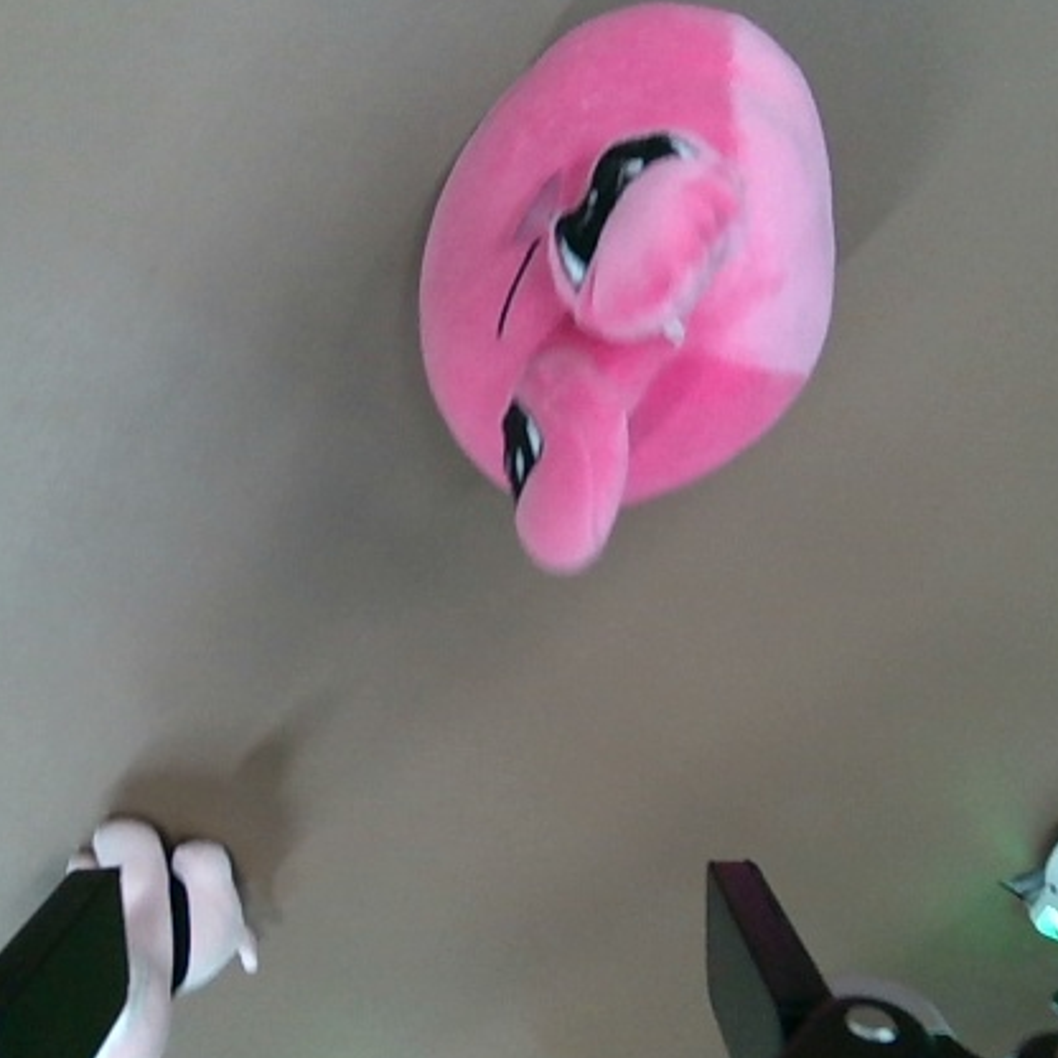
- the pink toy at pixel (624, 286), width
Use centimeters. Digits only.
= 16.1
